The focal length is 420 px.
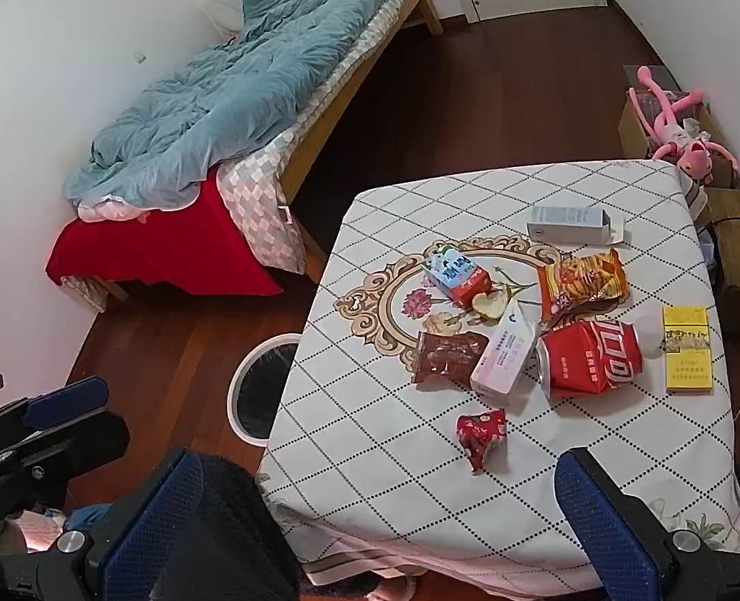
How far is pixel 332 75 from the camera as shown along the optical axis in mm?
1205

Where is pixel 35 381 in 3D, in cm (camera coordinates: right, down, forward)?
(-169.6, 37.4, 160.3)

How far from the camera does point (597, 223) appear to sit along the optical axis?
1.561 feet

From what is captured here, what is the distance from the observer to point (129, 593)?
0.063 metres

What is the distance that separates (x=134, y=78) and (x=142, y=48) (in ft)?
0.818

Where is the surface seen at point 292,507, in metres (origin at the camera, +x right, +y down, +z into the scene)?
(-0.097, 0.255, 0.471)

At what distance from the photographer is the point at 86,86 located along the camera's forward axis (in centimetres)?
178.8

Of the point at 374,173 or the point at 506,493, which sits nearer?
the point at 506,493

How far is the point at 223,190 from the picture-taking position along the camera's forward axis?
1036 mm

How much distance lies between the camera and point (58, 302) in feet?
5.719

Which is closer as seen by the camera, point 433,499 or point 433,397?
point 433,499

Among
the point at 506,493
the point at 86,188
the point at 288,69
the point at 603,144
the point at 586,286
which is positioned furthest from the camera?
the point at 86,188

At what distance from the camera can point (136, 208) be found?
1151 mm

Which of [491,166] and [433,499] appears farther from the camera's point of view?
[491,166]

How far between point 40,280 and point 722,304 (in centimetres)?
259.3

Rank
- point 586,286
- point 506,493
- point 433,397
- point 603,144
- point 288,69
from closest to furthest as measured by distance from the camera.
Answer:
point 506,493
point 586,286
point 433,397
point 288,69
point 603,144

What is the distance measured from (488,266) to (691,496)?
38.6 cm

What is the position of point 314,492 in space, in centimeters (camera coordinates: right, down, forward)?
(-6.8, 23.2, 47.1)

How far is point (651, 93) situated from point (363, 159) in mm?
1139

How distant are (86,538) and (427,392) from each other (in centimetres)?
44.6

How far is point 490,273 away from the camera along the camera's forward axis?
1.794ft

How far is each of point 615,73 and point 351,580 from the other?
1995 mm

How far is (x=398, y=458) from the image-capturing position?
454 mm
